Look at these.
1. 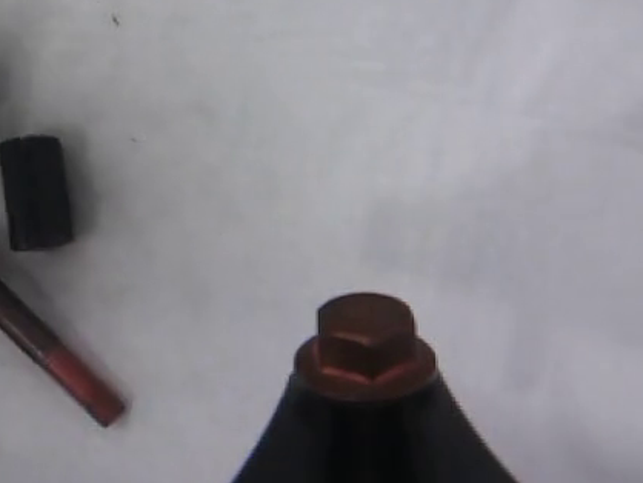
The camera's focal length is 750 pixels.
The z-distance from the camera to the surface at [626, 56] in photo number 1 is 243 mm.
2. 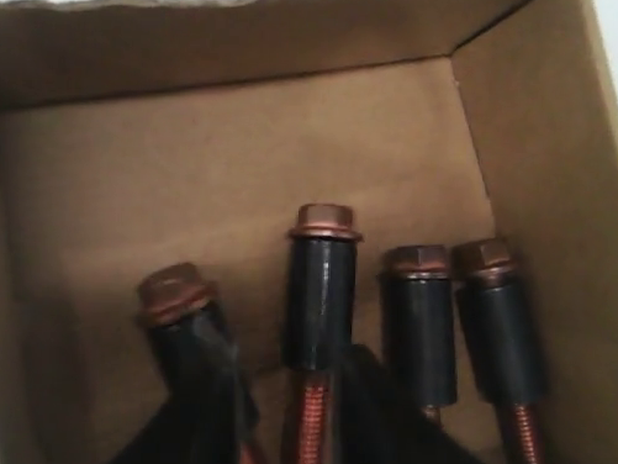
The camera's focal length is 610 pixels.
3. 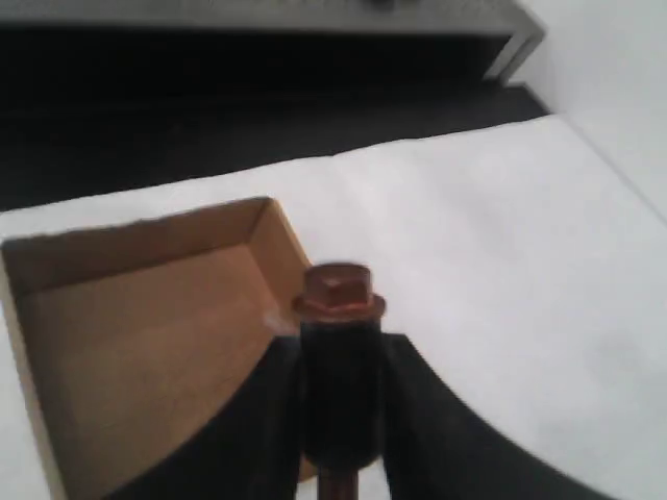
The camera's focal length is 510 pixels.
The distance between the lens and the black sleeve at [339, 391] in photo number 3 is 102 mm.
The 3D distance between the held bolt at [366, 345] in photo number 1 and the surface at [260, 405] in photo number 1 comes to 157 mm.
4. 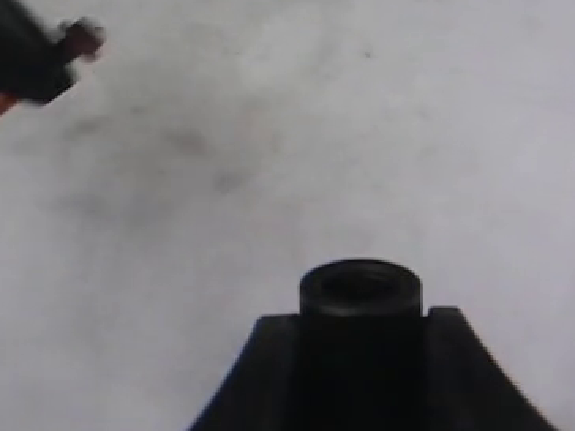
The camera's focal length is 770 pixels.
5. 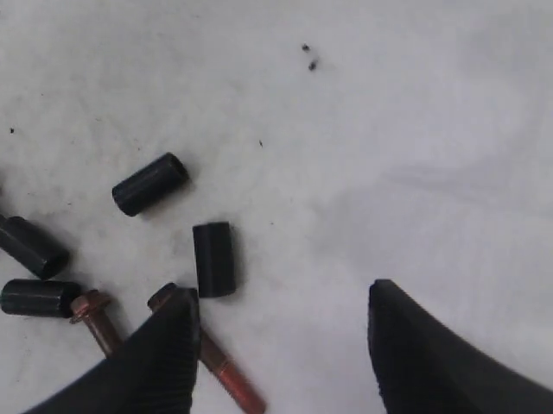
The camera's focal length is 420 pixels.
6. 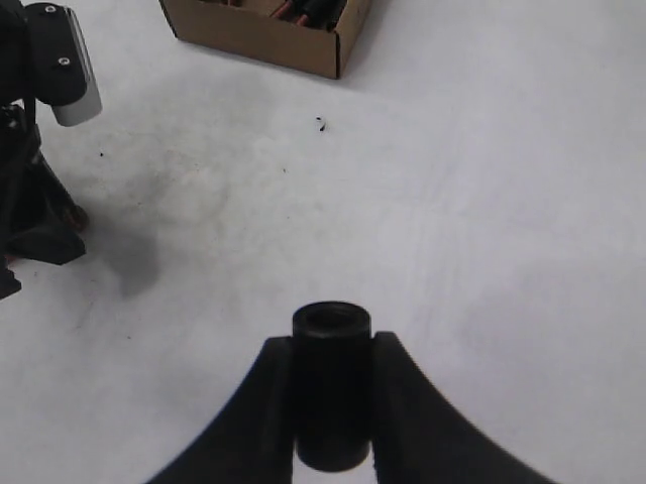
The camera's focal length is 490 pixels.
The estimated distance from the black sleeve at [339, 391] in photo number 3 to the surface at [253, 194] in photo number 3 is 286 mm.
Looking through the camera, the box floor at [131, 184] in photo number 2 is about 159 mm away.
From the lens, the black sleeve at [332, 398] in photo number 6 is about 101 mm away.
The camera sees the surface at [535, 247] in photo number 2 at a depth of 175 mm.
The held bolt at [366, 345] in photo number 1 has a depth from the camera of 98 mm.
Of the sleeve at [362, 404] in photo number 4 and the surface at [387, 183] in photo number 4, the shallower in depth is the sleeve at [362, 404] in photo number 4.
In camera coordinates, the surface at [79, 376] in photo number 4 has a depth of 332 mm.
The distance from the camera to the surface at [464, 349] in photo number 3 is 370 mm.
